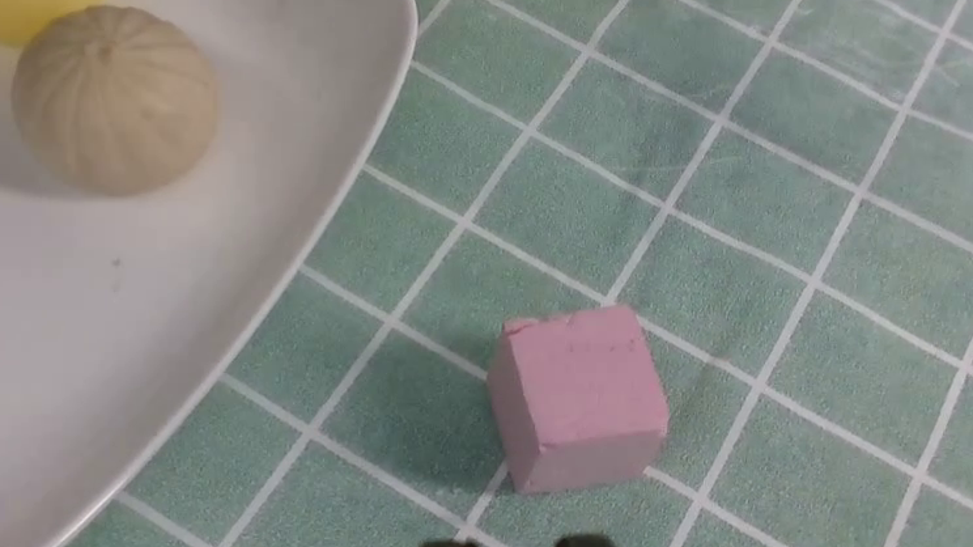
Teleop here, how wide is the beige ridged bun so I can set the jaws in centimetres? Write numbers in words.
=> Five centimetres.
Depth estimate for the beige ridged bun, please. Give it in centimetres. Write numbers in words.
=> Twenty-eight centimetres.
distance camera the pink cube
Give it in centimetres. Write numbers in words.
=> Twenty-six centimetres.
